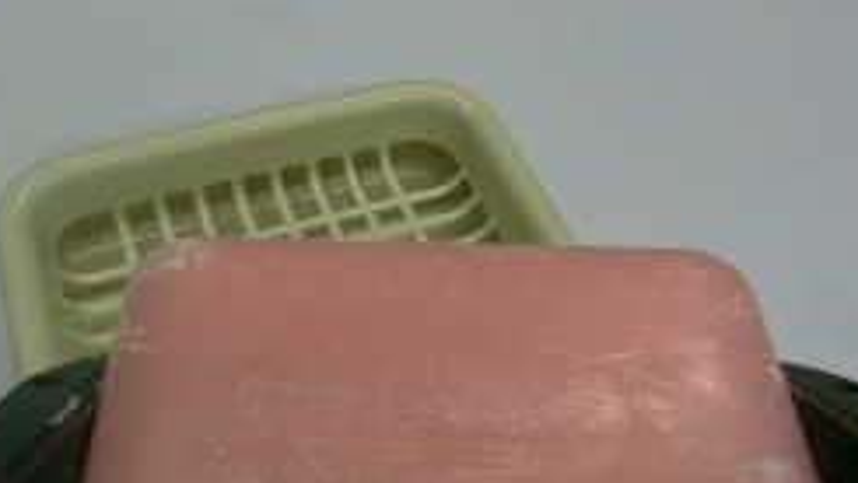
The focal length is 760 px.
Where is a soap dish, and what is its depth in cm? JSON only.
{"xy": [386, 162], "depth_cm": 19.8}
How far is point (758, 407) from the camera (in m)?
0.077
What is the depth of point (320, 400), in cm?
7.6
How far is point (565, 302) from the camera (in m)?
0.083
